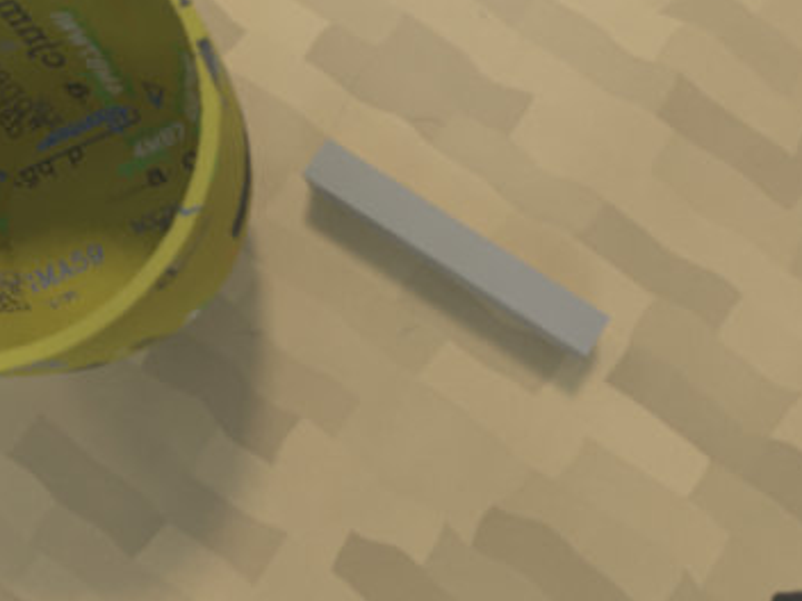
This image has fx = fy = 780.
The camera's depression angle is 82 deg.
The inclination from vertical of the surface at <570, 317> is 90 deg.
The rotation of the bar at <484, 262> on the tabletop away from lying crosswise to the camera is 33 deg.
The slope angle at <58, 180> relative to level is 0 deg.
